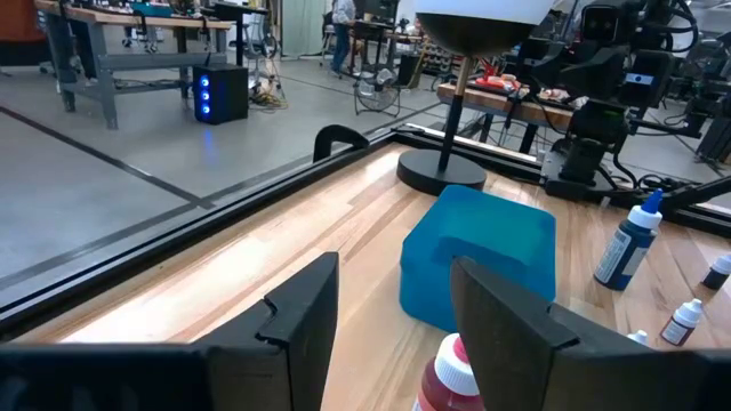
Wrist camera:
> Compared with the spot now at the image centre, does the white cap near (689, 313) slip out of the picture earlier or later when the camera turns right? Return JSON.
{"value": "later"}
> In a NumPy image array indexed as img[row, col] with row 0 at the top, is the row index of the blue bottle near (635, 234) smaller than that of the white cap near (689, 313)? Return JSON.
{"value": "yes"}
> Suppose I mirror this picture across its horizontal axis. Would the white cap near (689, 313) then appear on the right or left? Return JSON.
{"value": "right"}
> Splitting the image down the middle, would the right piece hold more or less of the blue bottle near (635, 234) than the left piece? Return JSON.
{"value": "more"}
